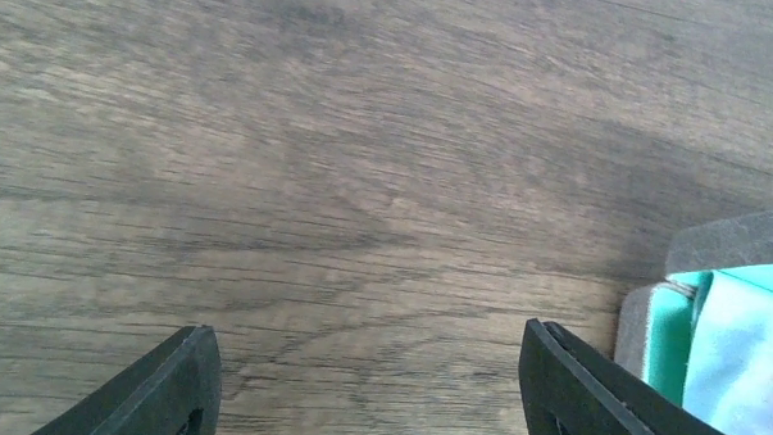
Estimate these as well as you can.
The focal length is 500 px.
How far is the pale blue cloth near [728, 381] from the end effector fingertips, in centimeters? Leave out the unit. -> 12.1
